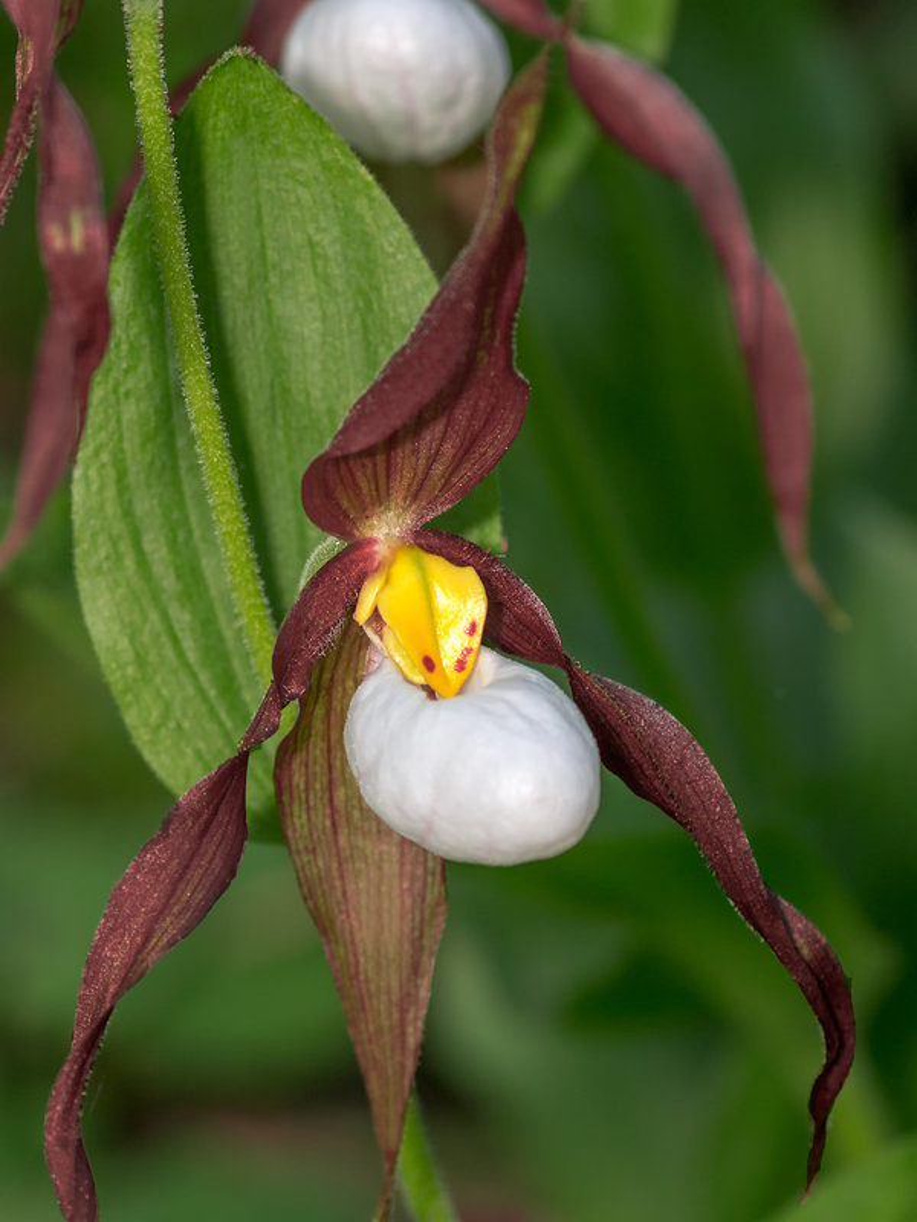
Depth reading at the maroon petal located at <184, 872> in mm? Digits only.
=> 167
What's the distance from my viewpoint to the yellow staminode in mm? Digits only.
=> 173
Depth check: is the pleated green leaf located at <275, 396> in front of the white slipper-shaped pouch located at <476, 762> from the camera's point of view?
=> no
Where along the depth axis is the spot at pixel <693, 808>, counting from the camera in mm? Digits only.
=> 168
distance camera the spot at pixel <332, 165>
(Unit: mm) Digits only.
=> 183
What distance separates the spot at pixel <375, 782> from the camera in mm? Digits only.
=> 166
